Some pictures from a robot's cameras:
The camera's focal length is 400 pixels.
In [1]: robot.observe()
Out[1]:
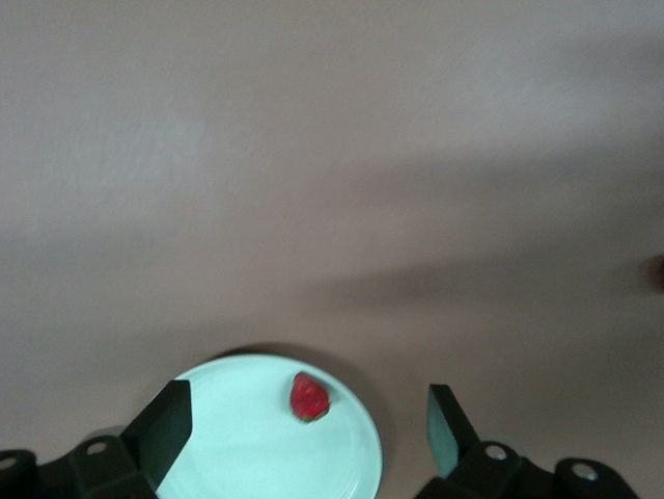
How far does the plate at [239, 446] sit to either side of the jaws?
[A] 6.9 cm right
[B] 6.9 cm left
B
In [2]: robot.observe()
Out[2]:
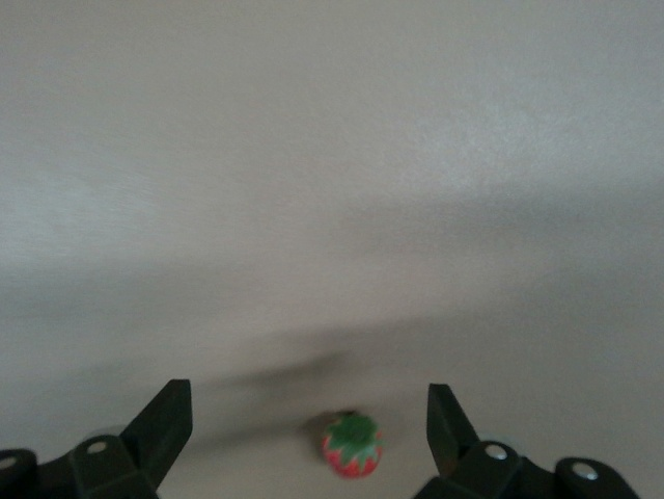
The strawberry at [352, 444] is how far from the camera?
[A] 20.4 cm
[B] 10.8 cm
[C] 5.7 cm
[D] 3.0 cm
A
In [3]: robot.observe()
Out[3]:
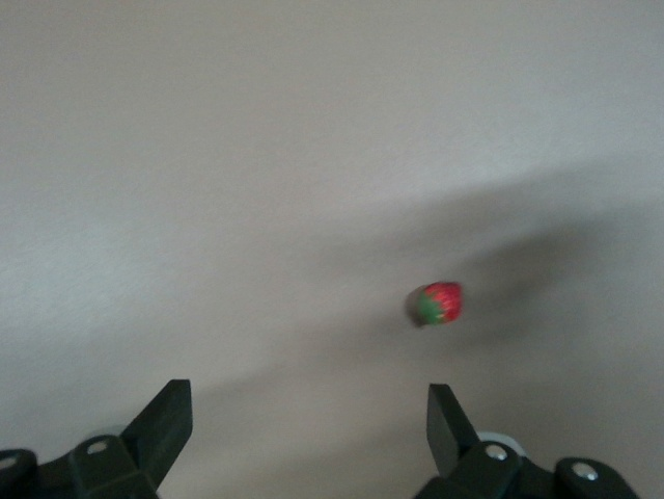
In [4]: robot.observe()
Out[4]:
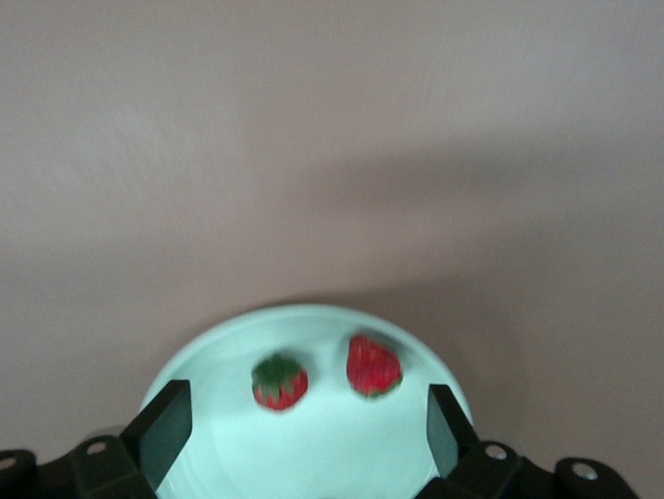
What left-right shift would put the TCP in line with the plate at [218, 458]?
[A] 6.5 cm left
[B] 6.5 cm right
A
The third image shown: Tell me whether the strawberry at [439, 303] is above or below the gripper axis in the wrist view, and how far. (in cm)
1.4 cm up
